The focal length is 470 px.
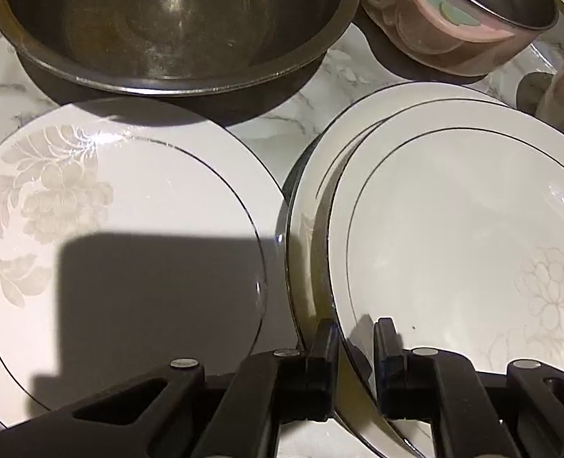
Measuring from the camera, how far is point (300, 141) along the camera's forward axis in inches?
9.39

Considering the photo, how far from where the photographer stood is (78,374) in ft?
0.560

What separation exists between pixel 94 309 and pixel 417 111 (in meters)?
0.169

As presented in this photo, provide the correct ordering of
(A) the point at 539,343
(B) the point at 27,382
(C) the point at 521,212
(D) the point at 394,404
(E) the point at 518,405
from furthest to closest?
(C) the point at 521,212 > (A) the point at 539,343 > (B) the point at 27,382 > (D) the point at 394,404 > (E) the point at 518,405

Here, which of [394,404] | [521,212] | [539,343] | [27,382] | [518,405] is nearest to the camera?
[518,405]

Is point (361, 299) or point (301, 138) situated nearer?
point (361, 299)

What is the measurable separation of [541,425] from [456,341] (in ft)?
0.430

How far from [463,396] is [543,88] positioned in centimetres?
33.0

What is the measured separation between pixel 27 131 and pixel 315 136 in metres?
0.145

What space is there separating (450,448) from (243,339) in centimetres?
13.6

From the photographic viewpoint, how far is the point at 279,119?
0.786 feet

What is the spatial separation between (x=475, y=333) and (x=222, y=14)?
0.725ft

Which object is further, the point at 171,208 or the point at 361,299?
the point at 171,208

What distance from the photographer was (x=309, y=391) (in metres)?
0.098

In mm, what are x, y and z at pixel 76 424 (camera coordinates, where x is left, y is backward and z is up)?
(36, -69, -33)

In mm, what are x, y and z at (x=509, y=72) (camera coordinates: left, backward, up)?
(-171, -311, 121)

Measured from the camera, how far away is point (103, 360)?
0.577 ft

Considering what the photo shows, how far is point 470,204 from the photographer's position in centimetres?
21.4

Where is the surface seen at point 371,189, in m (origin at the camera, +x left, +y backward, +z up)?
(-0.038, -0.195, 0.017)

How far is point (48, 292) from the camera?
17.8 centimetres

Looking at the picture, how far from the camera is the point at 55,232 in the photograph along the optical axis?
18.6 centimetres

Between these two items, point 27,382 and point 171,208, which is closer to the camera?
point 27,382

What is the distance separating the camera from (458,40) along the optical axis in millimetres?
222
